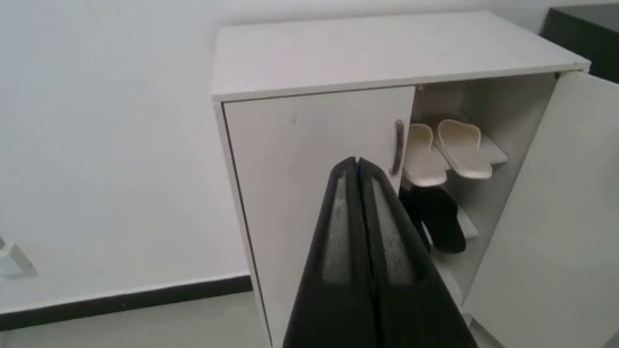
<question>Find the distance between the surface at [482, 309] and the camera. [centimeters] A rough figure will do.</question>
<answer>About 78 centimeters</answer>
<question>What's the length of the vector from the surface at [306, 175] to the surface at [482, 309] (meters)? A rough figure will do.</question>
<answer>About 0.56 meters</answer>
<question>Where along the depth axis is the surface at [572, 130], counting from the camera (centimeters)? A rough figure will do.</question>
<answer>About 50 centimeters</answer>
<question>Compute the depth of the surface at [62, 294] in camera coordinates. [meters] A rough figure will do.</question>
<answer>About 0.94 meters</answer>
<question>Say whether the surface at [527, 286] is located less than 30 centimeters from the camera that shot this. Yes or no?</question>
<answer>No</answer>
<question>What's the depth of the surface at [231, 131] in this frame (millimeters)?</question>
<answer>About 432 millimeters</answer>
